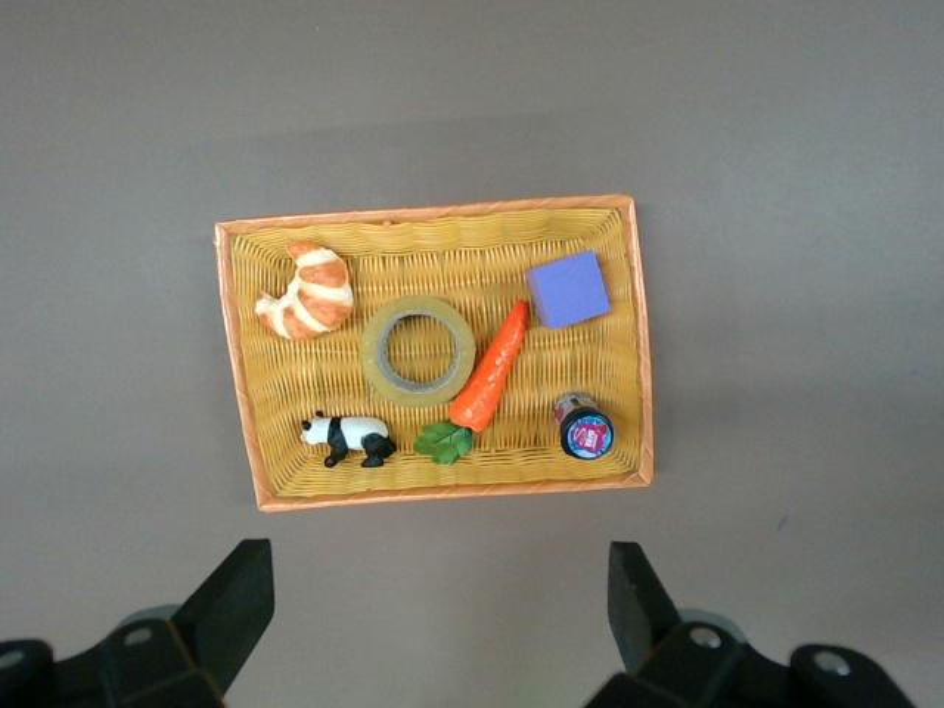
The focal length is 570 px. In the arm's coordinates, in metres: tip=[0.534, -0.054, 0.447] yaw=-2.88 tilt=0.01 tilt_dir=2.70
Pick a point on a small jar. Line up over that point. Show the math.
Small jar: at (584, 427)
Going straight down, the gripper lands at: (463, 384)
Gap right in the image ≈ 0.112 m
Gap up in the image ≈ -0.036 m
Image right, in the arm's axes = (cos(yaw), sin(yaw)) = (cos(-2.88), sin(-2.88)) = (-0.966, -0.259)
Image up, in the arm's axes = (-sin(yaw), cos(yaw)) = (0.259, -0.966)
Move = gap right · image right + gap up · image up = 0.112 · (-0.966, -0.259) + (-0.036) · (0.259, -0.966) = (-0.118, 0.006) m
New position = tip + move = (0.534, -0.054) + (-0.118, 0.006) = (0.416, -0.048) m
Length of the move = √((-0.118)² + 0.006²) = 0.118 m
Lined up already (within 0.02 m)? 0.118 ≥ 0.02, so no
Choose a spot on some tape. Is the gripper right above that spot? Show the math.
Tape: at (398, 390)
Going straight down, the gripper lands at: (463, 384)
Gap right in the image ≈ -0.065 m
Gap up in the image ≈ -0.005 m
Image right, in the arm's axes = (cos(yaw), sin(yaw)) = (cos(-2.88), sin(-2.88)) = (-0.966, -0.259)
Image up, in the arm's axes = (-sin(yaw), cos(yaw)) = (0.259, -0.966)
Move = gap right · image right + gap up · image up = -0.065 · (-0.966, -0.259) + (-0.005) · (0.259, -0.966) = (0.061, 0.022) m
New position = tip + move = (0.534, -0.054) + (0.061, 0.022) = (0.595, -0.032) m
Length of the move = √(0.061² + 0.022²) = 0.065 m
Lined up (within 0.02 m)? 0.065 ≥ 0.02, so no
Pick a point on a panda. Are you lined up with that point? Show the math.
Panda: at (345, 434)
Going straight down, the gripper lands at: (463, 384)
Gap right in the image ≈ -0.120 m
Gap up in the image ≈ -0.051 m
Image right, in the arm's axes = (cos(yaw), sin(yaw)) = (cos(-2.88), sin(-2.88)) = (-0.966, -0.259)
Image up, in the arm's axes = (-sin(yaw), cos(yaw)) = (0.259, -0.966)
Move = gap right · image right + gap up · image up = -0.120 · (-0.966, -0.259) + (-0.051) · (0.259, -0.966) = (0.103, 0.080) m
New position = tip + move = (0.534, -0.054) + (0.103, 0.080) = (0.637, 0.026) m
Length of the move = √(0.103² + 0.080²) = 0.130 m
Lined up (within 0.02 m)? 0.130 ≥ 0.02, so no
